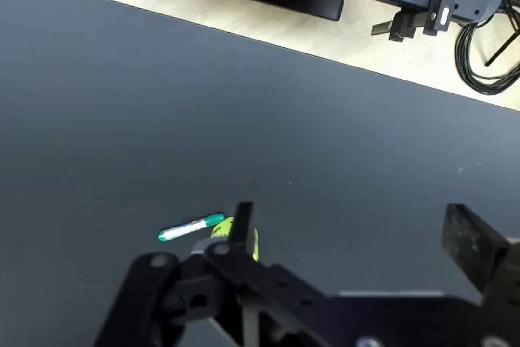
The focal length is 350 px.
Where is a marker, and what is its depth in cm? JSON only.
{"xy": [169, 234], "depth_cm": 61.6}
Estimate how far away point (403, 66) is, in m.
1.380
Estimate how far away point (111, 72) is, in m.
0.540
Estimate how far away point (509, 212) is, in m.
0.668
